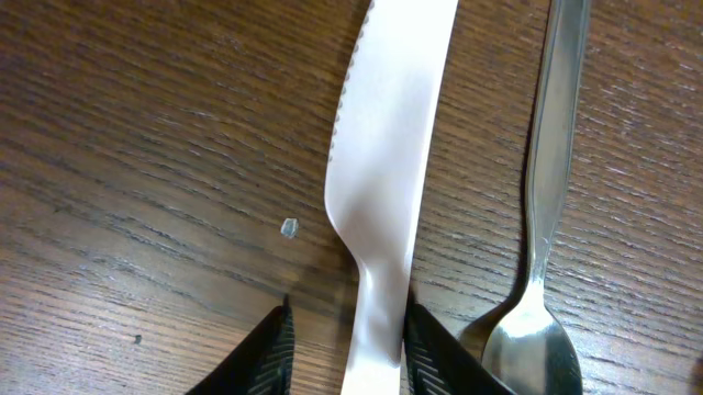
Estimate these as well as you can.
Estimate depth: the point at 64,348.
10.0 centimeters

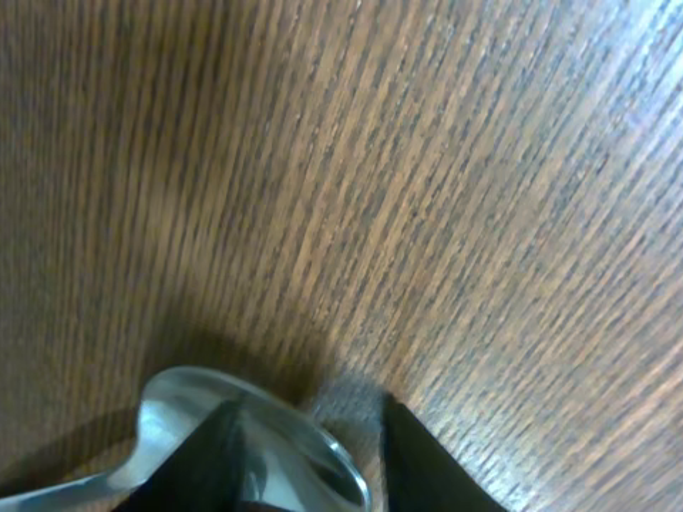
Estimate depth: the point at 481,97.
7.2 centimeters

